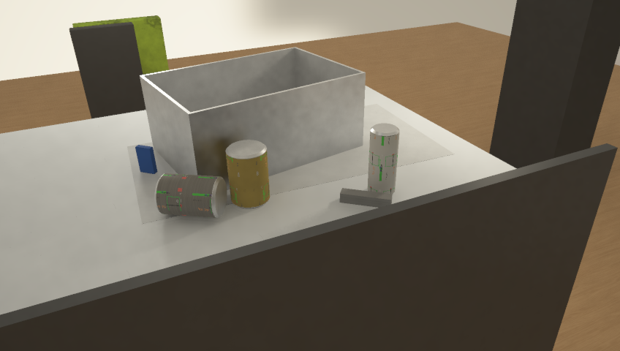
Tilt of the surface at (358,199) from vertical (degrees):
1 deg
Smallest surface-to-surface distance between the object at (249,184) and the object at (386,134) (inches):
7.5 inches
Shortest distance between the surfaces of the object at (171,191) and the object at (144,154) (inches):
5.0 inches
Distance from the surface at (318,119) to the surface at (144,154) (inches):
14.5 inches
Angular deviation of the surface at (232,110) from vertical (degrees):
0 deg
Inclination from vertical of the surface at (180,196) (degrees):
28 deg
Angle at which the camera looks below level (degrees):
29 deg
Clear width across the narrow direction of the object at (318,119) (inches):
10.6 inches
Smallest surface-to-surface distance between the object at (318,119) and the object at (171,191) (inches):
0.4 inches
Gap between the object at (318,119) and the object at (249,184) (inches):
0.8 inches
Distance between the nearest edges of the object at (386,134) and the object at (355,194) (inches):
0.4 inches
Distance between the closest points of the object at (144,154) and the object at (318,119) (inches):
1.3 inches
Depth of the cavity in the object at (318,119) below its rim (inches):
6.6 inches
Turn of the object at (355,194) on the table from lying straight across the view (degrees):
15 deg
